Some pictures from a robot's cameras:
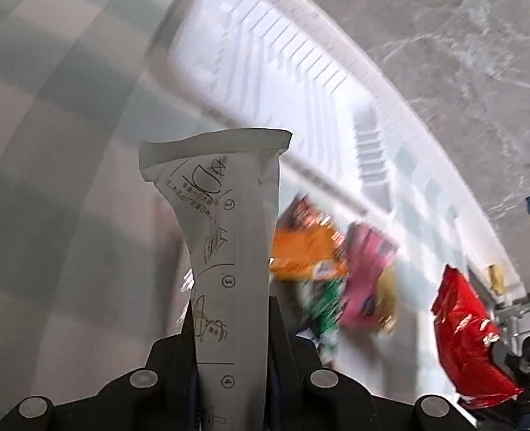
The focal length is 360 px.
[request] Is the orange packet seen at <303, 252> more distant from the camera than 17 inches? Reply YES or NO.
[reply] NO
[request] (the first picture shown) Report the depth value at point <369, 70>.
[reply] 17.4 inches
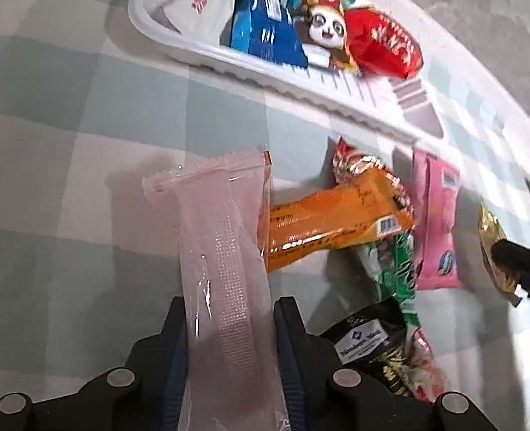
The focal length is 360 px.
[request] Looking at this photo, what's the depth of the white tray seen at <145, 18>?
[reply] 6.3 inches
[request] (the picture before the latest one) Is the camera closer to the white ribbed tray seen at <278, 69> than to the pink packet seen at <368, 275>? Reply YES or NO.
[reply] NO
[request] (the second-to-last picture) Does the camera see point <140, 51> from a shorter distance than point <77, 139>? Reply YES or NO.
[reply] NO
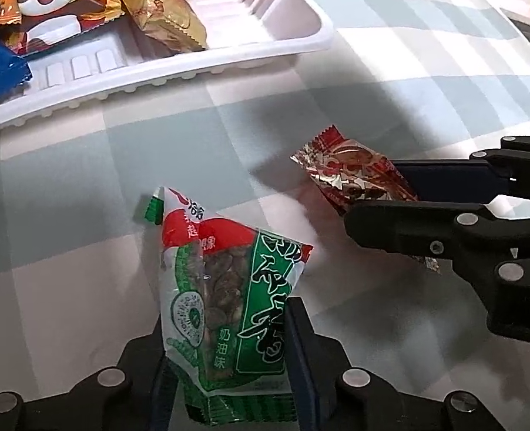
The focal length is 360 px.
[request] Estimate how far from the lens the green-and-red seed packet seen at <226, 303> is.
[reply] 4.3 inches
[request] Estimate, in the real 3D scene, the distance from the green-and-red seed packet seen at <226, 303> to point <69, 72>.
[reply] 5.6 inches
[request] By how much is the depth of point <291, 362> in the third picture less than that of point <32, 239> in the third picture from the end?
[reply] 2.1 inches
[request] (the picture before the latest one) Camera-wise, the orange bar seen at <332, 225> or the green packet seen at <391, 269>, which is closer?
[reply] the orange bar
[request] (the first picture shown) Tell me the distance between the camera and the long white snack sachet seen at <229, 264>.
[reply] 3.9 inches
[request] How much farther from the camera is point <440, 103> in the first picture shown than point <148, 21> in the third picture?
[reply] 13.6 inches
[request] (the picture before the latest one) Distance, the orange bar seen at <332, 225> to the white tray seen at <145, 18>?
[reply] 5.6 inches
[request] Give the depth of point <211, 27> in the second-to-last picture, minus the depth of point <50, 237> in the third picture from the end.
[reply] 1.5 inches
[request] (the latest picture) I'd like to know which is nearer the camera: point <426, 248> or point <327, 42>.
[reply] point <426, 248>
